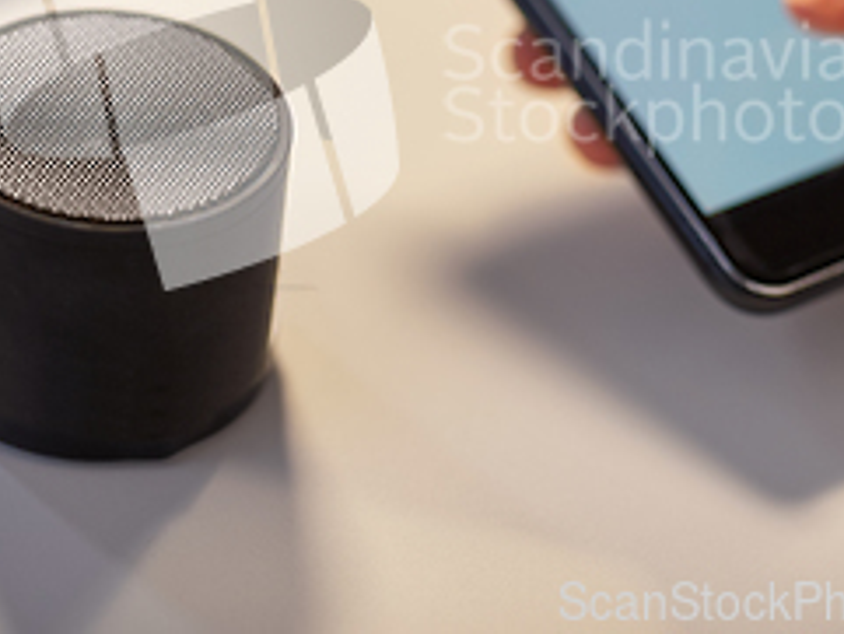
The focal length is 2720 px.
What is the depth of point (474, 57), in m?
0.501
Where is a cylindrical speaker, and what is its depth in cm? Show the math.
Position in the image: (99, 232)
Endpoints: (82, 457), (117, 15)
Apparent span = sqrt((117 - 82)^2 + (457 - 15)^2) = 443 px
Real span ≈ 6.6 cm
Depth = focal length * real span / apparent span = 2720 * 6.6 / 443 = 40.5 cm
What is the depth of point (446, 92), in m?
0.495
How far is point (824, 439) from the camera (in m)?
0.437
